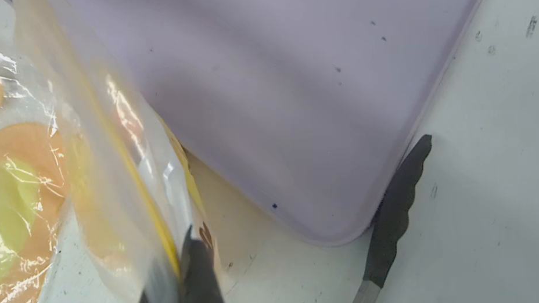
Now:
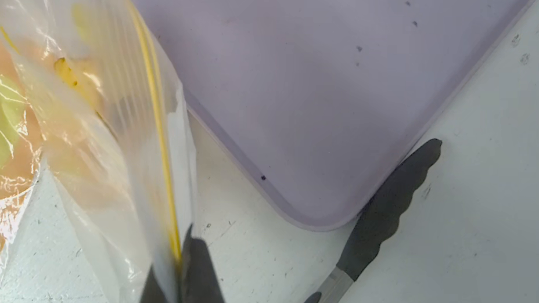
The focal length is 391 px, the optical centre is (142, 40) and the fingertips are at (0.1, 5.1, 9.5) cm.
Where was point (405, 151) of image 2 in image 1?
[402, 152]
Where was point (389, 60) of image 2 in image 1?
[368, 74]
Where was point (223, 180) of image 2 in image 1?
[239, 219]
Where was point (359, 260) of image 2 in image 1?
[380, 265]
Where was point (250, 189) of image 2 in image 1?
[265, 221]
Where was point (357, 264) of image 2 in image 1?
[379, 269]
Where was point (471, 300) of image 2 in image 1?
[504, 288]
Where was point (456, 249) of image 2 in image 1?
[474, 238]
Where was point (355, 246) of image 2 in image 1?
[374, 253]
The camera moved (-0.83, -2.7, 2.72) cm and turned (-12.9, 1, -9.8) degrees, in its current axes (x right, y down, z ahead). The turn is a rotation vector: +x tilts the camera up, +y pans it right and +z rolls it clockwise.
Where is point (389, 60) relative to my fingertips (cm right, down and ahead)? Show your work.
Same point in image 1: (368, 74)
Lens distortion: small
With the camera's turn undone = (368, 74) rotated by (12.9, -1, 9.8) degrees = (356, 23)
Parallax in y = 23 − 60 = -37 px
Pixels from centre = 23 − 40 = -17 px
Depth = (focal length × move down − pixels from centre × move ahead) ÷ parallax = (391 × (-2.7) − (-17) × 2.72) ÷ (-37) = (-1055.7 − (-46.24)) ÷ (-37) = -1009.46 ÷ (-37) = 27.3 cm
Right of the camera = (x − centre x) × depth ÷ focal length = (389 − 142) × 27.3 ÷ 391 = 17.2 cm
Down from the camera = (y − centre y) × depth ÷ focal length = (60 − 40) × 27.3 ÷ 391 = 1.4 cm
From the fingertips = (right, down, depth) − fingertips = (17.2, 1.4, 27.3) − (0.1, 5.1, 9.5) = (17.1, -3.7, 17.8) cm
If I closed now, would that point be between the fingertips? no
